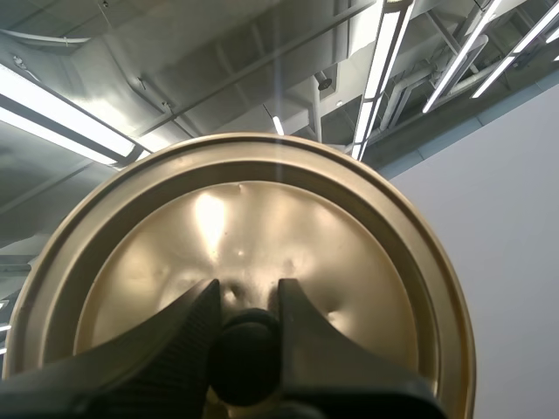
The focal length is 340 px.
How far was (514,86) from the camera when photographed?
3417mm

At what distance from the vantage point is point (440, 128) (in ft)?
11.717

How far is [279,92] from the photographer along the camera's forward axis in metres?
2.031

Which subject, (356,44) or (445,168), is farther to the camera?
(356,44)

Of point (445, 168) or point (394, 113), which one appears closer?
point (445, 168)

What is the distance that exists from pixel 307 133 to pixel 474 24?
1.459m

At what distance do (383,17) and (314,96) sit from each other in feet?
3.273

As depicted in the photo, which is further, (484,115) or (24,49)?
(484,115)

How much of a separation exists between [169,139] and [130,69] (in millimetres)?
526

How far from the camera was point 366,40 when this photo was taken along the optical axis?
1.945m

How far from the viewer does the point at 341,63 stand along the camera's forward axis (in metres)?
2.320

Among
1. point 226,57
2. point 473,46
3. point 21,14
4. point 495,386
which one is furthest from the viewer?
point 473,46

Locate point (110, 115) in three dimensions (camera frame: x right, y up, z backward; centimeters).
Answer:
(-86.1, 45.2, -166.0)

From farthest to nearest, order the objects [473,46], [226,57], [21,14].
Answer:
[473,46] → [226,57] → [21,14]

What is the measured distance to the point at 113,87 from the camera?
153.1cm

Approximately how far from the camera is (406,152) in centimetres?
363.5

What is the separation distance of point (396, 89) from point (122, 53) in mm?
2196

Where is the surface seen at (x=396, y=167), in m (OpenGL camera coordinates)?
(1.191, 0.431, -3.645)

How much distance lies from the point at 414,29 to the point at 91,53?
215.4cm

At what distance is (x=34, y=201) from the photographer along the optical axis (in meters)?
1.961

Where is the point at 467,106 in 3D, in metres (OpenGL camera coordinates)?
(1.910, 1.061, -3.525)

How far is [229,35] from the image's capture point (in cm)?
151.4

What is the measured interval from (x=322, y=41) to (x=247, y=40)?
1.431 ft
